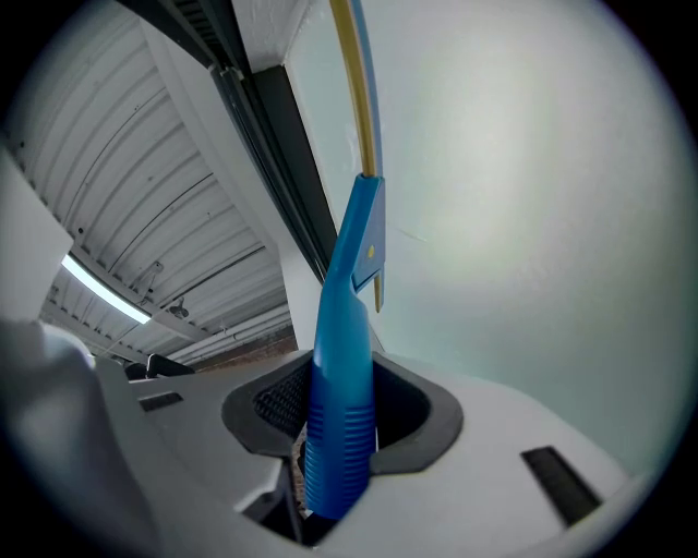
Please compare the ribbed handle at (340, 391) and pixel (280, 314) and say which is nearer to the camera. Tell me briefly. It's the ribbed handle at (340, 391).
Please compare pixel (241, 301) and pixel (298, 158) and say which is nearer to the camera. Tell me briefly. It's pixel (298, 158).
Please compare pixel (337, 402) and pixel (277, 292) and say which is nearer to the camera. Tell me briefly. It's pixel (337, 402).
